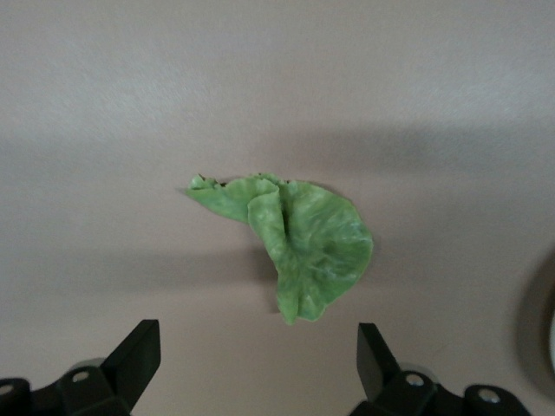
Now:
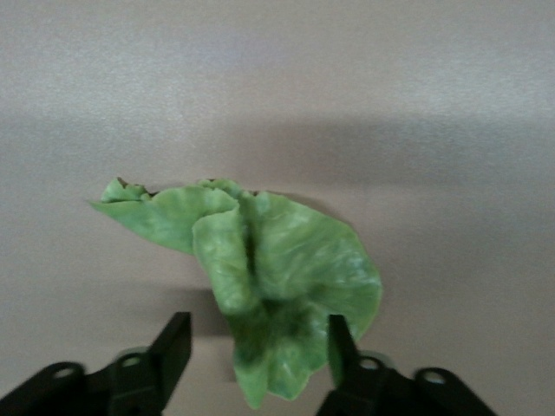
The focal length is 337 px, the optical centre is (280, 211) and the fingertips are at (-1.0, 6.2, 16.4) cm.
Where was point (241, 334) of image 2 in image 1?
[282, 272]
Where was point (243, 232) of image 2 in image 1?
[281, 207]
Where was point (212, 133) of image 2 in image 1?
[259, 143]
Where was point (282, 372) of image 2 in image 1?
[307, 302]
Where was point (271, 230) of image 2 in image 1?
[300, 204]
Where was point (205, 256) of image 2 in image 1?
[258, 222]
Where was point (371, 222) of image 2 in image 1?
[364, 198]
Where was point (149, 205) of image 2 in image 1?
[220, 191]
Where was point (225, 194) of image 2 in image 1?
[269, 182]
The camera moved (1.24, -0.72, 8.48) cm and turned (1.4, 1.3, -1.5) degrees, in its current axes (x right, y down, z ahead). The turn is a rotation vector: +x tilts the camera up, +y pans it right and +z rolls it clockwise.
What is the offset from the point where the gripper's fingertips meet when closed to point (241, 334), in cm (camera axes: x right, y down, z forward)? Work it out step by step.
In image 1: (282, 272)
Lens distortion: small
Without the rotation = (282, 272) rotated by (-1.4, -1.3, 1.5) degrees = (273, 280)
Shift in y = 280 − 334 = -54 px
Pixels from centre = 280 − 211 = 69 px
Depth = (focal length × move down − pixels from centre × move ahead) ÷ shift = (337 × (-0.72) − 69 × 8.48) ÷ (-54) = (-242.64 − 585.12) ÷ (-54) = -827.76 ÷ (-54) = 15.3 cm
Right of the camera = (x − centre x) × depth ÷ focal length = (241 − 280) × 15.3 ÷ 337 = -1.8 cm
Down from the camera = (y − centre y) × depth ÷ focal length = (334 − 211) × 15.3 ÷ 337 = 5.6 cm
From the fingertips = (right, down, depth) − fingertips = (-1.8, 5.6, 15.3) − (-1.0, 6.2, 16.4) = (-0.8, -0.6, -1.1) cm
Between the fingers? yes
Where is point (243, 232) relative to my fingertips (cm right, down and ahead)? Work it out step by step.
In image 1: (281, 207)
Lens distortion: small
Without the rotation = (281, 207) rotated by (-1.4, -1.3, 1.5) degrees = (273, 215)
Shift in x = 273 − 243 = 30 px
Pixels from centre = 273 − 280 = -7 px
Depth = (focal length × move right − pixels from centre × move ahead) ÷ shift = (337 × 1.24 − (-7) × 8.48) ÷ 30 = (417.88 − (-59.36)) ÷ 30 = 477.24 ÷ 30 = 15.9 cm
Right of the camera = (x − centre x) × depth ÷ focal length = (243 − 280) × 15.9 ÷ 337 = -1.7 cm
Down from the camera = (y − centre y) × depth ÷ focal length = (232 − 211) × 15.9 ÷ 337 = 1.0 cm
From the fingertips = (right, down, depth) − fingertips = (-1.7, 1.0, 15.9) − (-1.0, 6.2, 16.4) = (-0.7, -5.2, -0.5) cm
Between the fingers? no
